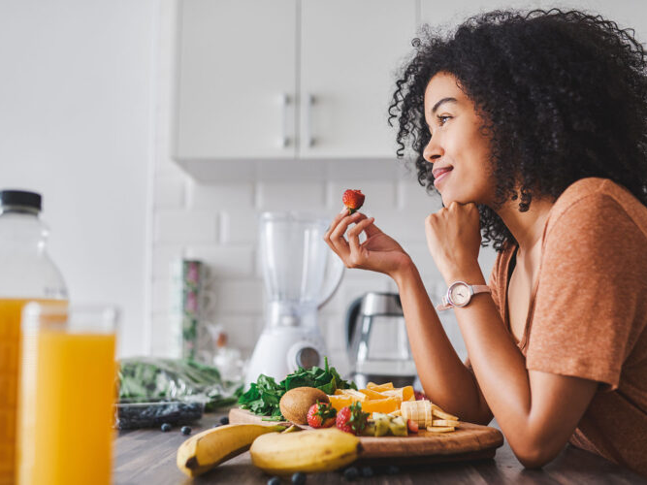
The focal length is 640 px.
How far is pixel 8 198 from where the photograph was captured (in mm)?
619

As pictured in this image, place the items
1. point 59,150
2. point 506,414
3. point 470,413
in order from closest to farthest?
point 506,414
point 470,413
point 59,150

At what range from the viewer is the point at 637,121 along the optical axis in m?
1.13

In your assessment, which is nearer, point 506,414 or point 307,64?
point 506,414

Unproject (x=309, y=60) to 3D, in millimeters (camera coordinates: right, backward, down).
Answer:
(-46, -2204, -624)

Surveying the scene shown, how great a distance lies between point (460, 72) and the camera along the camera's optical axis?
4.05 feet

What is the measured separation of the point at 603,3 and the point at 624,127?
1319mm

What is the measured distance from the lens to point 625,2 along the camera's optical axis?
218 centimetres

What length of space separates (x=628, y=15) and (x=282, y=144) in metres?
1.25

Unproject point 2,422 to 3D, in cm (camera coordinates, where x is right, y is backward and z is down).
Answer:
(-29, -59, 16)

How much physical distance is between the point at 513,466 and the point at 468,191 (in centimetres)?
52

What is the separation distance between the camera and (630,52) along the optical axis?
1.22m

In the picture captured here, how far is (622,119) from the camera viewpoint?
1.10m

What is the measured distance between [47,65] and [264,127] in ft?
3.44

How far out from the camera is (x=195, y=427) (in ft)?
3.94

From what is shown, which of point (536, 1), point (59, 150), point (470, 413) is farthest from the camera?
point (59, 150)

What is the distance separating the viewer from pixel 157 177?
2.54m

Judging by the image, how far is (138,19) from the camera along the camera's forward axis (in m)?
2.61

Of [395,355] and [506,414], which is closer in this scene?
[506,414]

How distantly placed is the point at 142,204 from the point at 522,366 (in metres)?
1.93

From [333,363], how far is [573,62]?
1.58m

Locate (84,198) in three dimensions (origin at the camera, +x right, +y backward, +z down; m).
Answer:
(-0.94, -2.54, -0.17)

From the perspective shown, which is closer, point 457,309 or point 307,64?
point 457,309
